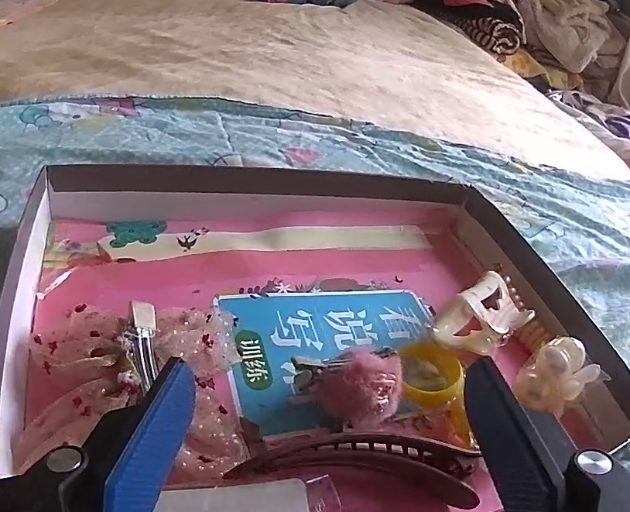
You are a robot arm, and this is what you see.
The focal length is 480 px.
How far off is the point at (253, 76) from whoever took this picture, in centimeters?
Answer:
52.2 centimeters
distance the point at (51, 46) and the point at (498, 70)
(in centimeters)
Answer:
86.9 centimeters
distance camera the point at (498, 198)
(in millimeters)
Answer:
421 millimeters
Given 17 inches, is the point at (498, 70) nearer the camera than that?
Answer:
Nope
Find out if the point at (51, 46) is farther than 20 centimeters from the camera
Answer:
Yep
